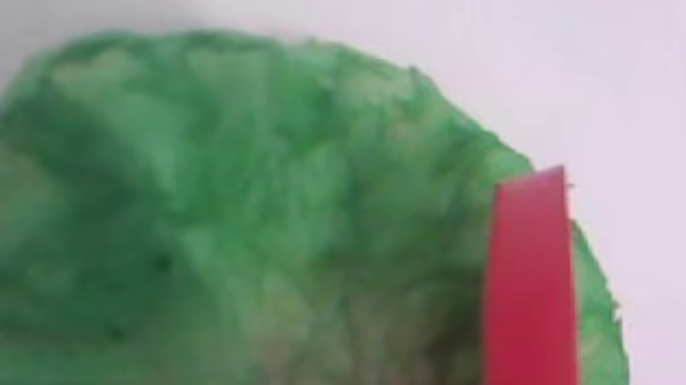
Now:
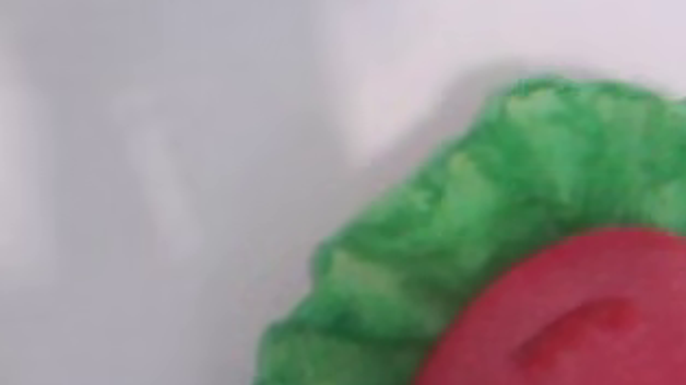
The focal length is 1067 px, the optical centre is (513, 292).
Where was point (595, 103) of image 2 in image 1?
[186, 61]
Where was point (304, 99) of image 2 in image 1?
out of view
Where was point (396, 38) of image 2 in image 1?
out of view
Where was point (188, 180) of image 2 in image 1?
out of view
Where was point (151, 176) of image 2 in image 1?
out of view
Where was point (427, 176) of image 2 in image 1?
out of view
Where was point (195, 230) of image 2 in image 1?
out of view
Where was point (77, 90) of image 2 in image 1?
out of view
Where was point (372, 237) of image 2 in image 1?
out of view
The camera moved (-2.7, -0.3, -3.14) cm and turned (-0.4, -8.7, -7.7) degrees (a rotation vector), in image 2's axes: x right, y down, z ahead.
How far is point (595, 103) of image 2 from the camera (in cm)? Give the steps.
Same point in image 1: (186, 61)
Lens distortion: small
With the camera's turn undone = (186, 61) rotated by (0.4, 8.7, 7.7) degrees = (389, 31)
Disparity in x = 389 - 595 = -206 px
Pixels from centre = 389 - 513 = -124 px
Depth = (focal length · move right - pixels from centre · move ahead) / disparity = (1067 · (-2.7) - (-124) · (-3.14)) / (-206) = (-2880.9 - 389.36) / (-206) = -3270.26 / (-206) = 15.9 cm
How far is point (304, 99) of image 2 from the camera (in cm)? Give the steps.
Same point in image 1: out of view, so can't triangulate
Depth ≈ 16.8 cm
